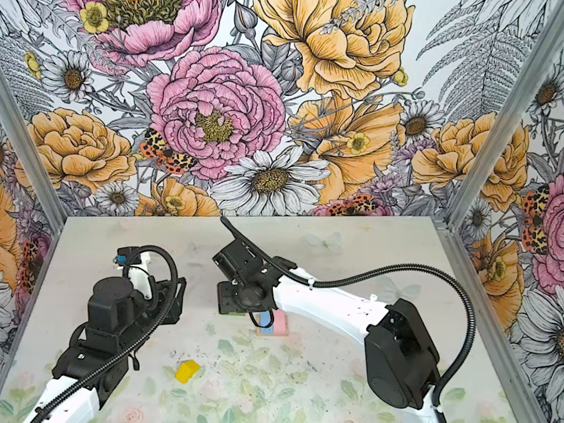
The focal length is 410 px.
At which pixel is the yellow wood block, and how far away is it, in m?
(189, 368), 0.919 m
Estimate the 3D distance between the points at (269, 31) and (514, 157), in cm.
67.1
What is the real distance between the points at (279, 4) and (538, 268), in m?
0.810
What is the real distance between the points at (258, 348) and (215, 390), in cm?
13.8
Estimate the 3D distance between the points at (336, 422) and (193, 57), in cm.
83.9
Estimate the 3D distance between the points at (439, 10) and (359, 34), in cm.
16.3
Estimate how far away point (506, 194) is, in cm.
105.3
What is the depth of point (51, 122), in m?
1.012
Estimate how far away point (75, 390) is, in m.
0.511
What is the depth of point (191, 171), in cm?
113.6
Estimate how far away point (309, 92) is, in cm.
97.0
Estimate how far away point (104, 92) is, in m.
0.960
